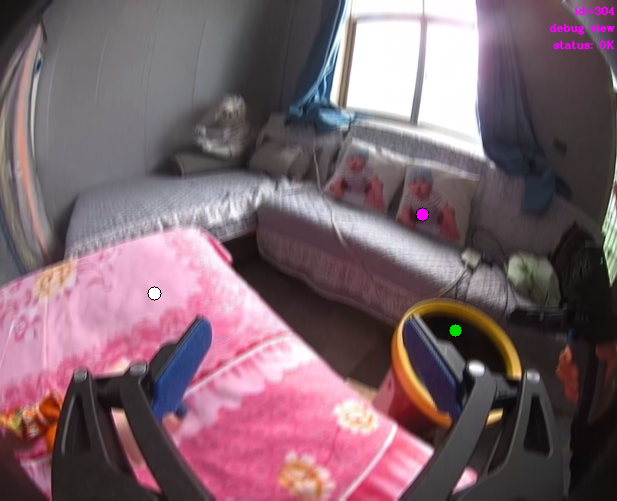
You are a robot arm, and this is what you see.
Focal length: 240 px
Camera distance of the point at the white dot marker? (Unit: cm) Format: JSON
{"value_cm": 30.2}

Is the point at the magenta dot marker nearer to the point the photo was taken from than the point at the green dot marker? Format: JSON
{"value": false}

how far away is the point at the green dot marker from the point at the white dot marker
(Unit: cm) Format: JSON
{"value_cm": 56.0}

